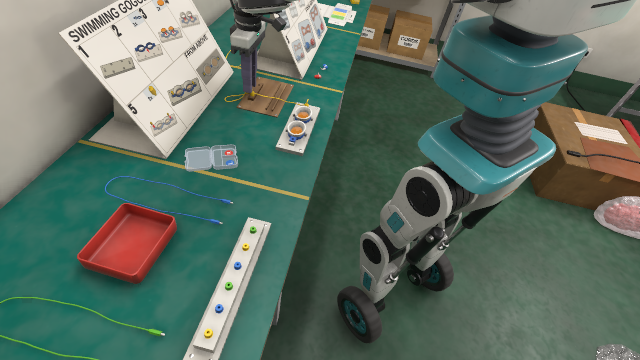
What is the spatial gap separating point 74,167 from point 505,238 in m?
1.824

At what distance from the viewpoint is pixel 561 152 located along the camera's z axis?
186.3cm

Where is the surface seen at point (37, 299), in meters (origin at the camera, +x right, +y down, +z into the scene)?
(-0.455, 0.192, 0.549)

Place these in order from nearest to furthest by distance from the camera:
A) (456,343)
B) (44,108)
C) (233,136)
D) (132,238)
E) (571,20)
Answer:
(571,20) < (132,238) < (44,108) < (233,136) < (456,343)

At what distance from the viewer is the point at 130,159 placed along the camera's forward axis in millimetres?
779

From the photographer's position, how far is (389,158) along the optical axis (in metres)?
2.057

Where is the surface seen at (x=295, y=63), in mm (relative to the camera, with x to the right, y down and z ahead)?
(-77, -368, 1077)

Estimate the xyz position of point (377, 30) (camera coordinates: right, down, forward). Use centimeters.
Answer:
(45.8, -119.1, 271.3)

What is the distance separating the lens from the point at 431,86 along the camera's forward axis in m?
2.731

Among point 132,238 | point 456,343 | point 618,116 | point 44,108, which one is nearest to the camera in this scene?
point 132,238

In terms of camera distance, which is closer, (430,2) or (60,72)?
(60,72)

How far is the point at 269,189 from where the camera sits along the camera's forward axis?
0.773 meters

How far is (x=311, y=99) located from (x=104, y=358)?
0.798 meters

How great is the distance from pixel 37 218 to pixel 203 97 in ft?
1.537

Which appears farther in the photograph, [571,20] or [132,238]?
[132,238]

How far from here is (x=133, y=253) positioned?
0.620 meters

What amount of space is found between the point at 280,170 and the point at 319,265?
795mm

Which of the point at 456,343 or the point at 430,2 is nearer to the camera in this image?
the point at 456,343

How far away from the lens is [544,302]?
1.523 metres

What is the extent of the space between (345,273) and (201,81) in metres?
0.980

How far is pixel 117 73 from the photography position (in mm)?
704

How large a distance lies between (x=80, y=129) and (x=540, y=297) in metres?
1.844

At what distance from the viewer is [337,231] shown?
1638mm
